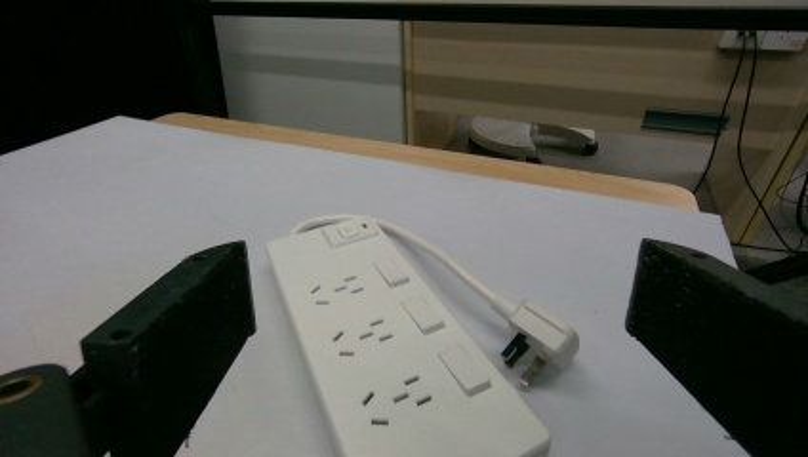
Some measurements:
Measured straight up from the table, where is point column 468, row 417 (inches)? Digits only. 1
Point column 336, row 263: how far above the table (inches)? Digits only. 1
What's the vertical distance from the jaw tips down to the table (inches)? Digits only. 5
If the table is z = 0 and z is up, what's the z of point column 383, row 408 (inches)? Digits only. 1
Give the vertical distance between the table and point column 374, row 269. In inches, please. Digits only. 1
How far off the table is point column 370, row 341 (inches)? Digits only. 1
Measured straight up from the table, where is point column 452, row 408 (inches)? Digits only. 1
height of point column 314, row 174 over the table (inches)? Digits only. 0
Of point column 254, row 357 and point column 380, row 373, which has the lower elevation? point column 254, row 357
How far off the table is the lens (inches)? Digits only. 8
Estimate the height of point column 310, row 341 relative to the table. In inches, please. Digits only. 1
